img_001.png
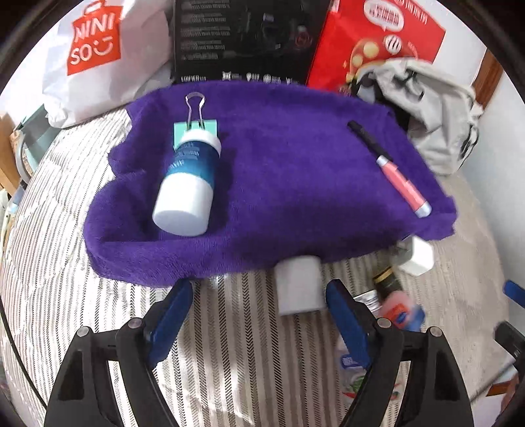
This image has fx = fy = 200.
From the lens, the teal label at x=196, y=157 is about 0.123 meters away.
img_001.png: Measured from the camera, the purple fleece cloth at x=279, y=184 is 0.164 meters away.
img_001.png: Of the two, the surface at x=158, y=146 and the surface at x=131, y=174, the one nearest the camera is the surface at x=131, y=174.
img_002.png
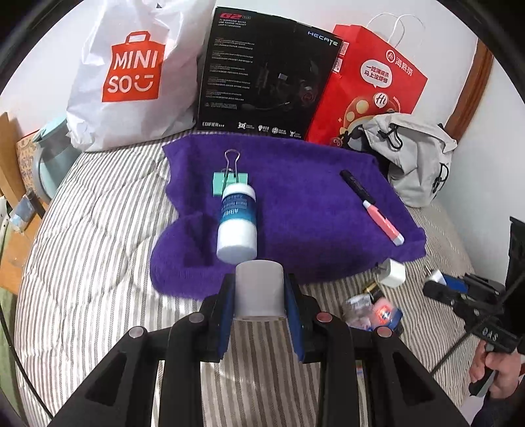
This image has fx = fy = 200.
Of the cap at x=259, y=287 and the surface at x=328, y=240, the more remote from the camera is the surface at x=328, y=240.
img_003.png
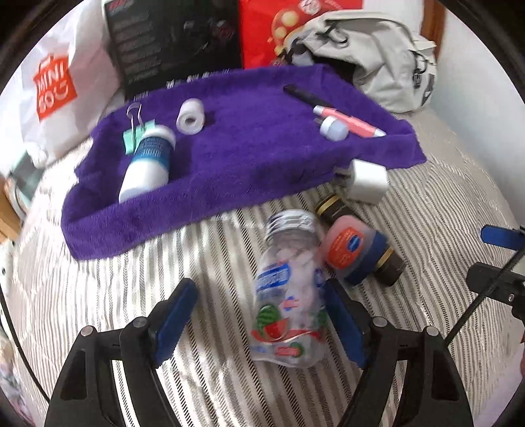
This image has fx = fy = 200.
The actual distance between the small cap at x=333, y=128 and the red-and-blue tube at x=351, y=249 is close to 0.124 meters.
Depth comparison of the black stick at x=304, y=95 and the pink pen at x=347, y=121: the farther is the black stick.
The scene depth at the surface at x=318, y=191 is 0.154 meters.
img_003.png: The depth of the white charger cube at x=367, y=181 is 0.130 meters.
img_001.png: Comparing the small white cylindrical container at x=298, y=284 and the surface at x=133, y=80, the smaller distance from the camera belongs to the small white cylindrical container at x=298, y=284.
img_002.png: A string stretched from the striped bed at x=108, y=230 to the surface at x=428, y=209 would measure 0.627 meters.
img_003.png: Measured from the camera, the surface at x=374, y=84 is 0.219 meters away.
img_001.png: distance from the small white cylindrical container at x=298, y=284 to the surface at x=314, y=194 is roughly 0.086 meters
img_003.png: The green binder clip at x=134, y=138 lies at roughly 0.177 meters from the camera.
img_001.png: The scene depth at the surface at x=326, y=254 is 0.126 meters.
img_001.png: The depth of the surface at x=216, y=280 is 0.126 meters.
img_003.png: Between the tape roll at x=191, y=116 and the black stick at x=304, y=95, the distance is 0.146 meters.
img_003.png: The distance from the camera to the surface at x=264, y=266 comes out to 0.102 meters.
